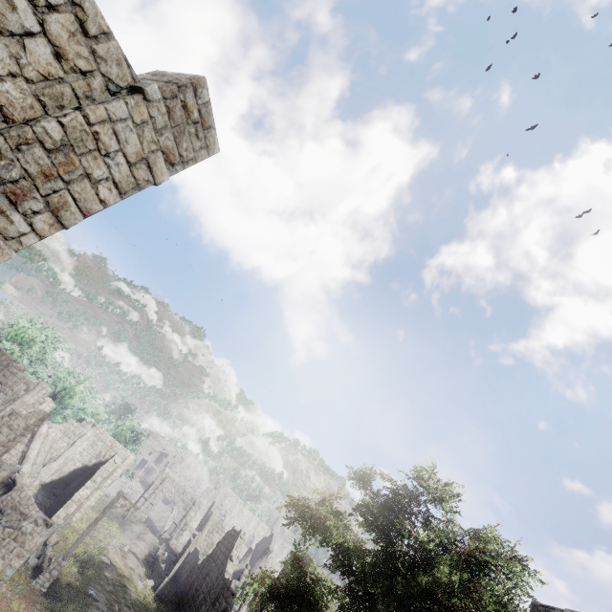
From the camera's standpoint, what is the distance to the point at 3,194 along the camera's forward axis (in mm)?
3855

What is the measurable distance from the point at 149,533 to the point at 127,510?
6.22m

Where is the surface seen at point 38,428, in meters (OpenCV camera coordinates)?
(-23.57, 10.84, 26.98)

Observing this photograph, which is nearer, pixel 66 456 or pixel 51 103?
pixel 51 103

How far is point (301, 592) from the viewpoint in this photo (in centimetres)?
1128

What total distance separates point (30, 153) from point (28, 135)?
0.69 ft

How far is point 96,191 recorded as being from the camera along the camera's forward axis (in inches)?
186

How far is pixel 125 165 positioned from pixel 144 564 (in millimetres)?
37337

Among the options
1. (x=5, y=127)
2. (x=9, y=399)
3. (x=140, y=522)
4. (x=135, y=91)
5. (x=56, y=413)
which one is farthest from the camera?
(x=140, y=522)

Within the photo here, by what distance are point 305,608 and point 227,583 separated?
14797 mm

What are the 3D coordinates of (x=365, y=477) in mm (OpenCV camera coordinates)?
(3110, 8931, 15922)

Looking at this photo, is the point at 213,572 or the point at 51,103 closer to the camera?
the point at 51,103

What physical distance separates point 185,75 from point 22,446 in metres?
34.6

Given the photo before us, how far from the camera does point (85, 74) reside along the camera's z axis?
4.28m

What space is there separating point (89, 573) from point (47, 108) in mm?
27347

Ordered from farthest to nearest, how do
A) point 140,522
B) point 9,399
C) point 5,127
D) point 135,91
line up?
point 140,522, point 9,399, point 135,91, point 5,127

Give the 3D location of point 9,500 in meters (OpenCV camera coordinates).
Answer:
(-18.22, 11.94, 18.78)

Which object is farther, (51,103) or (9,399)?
(9,399)

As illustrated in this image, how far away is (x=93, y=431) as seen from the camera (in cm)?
3238

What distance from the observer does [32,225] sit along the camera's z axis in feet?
13.9

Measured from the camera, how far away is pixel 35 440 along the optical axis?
2650cm

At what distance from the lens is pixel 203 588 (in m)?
23.8

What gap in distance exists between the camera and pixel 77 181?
447cm
